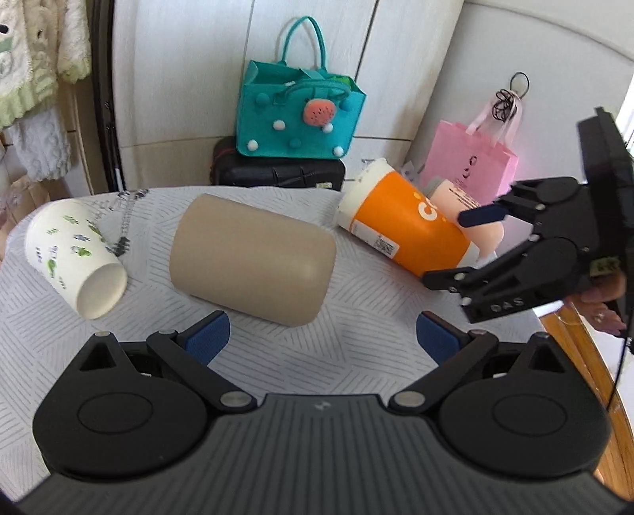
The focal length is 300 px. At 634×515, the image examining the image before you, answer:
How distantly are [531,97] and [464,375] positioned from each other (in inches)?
35.90

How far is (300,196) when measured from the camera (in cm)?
34.8

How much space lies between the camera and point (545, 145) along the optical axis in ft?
1.979

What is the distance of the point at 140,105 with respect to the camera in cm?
61.4

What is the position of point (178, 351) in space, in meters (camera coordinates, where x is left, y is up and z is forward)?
(0.043, -0.033, 0.080)

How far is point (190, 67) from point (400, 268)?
2.310ft

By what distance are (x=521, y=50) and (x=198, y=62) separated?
93.2 centimetres

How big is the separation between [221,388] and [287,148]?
0.696 m

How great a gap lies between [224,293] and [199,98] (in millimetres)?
697

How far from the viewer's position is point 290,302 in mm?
193

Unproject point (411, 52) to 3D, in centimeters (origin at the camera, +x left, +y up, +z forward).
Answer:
(-30.6, 64.4, 80.0)

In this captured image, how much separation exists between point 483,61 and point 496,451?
1090 millimetres

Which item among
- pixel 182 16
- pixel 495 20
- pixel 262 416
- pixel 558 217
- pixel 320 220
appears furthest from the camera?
pixel 495 20

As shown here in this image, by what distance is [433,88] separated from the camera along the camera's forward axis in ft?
3.098

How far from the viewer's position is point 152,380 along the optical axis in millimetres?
60

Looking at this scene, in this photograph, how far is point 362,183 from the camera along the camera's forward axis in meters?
0.268

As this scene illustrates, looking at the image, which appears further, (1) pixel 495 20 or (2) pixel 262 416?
(1) pixel 495 20

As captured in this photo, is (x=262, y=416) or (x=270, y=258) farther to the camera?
(x=270, y=258)

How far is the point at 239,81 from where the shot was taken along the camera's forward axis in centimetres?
69.1

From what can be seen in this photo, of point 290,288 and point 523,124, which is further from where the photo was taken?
point 523,124

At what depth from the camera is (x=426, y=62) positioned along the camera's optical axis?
85.1cm

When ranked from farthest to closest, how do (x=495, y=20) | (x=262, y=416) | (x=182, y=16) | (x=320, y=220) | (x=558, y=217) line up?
(x=495, y=20) → (x=182, y=16) → (x=320, y=220) → (x=558, y=217) → (x=262, y=416)

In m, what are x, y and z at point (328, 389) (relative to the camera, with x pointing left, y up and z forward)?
(-0.006, -0.102, 0.192)
